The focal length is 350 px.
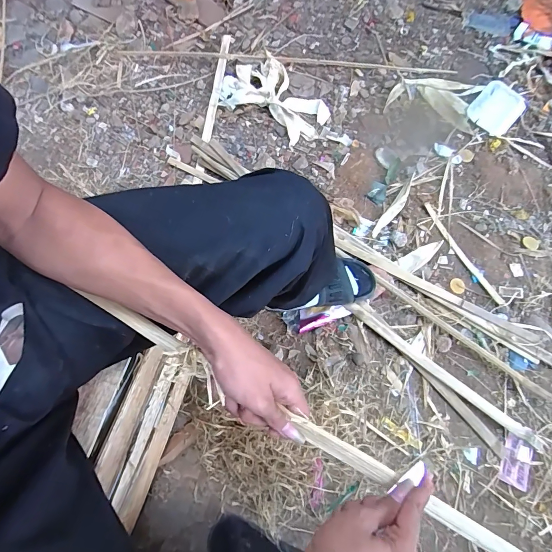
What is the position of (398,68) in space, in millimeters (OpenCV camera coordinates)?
(361, -610, 1019)

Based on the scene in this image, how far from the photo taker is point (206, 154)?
89.2 cm

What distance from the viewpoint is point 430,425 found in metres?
0.725

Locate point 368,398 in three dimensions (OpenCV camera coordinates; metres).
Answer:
(0.201, 0.267, 0.754)

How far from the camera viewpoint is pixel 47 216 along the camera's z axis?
0.992 ft

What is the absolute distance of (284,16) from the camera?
3.514ft

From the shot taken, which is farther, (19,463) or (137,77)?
(137,77)

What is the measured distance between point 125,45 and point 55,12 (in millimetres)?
279

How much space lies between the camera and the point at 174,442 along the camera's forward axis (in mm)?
705

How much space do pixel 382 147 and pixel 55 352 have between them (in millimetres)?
872

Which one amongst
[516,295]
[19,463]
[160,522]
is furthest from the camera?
[516,295]

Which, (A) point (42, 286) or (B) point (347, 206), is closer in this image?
(A) point (42, 286)

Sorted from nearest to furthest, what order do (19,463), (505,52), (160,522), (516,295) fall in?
(19,463)
(160,522)
(516,295)
(505,52)

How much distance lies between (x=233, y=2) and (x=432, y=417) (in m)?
1.285

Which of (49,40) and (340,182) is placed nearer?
(340,182)

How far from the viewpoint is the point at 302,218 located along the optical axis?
0.343 metres

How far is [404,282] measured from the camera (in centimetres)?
81.3

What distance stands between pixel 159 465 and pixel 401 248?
0.715 meters

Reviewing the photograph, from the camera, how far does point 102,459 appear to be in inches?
17.25

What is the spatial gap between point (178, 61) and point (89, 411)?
0.994 metres

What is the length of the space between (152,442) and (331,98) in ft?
3.153

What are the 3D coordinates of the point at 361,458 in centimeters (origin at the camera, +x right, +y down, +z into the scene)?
(8.7, 18.4, 35.0)

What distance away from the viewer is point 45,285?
13.77 inches
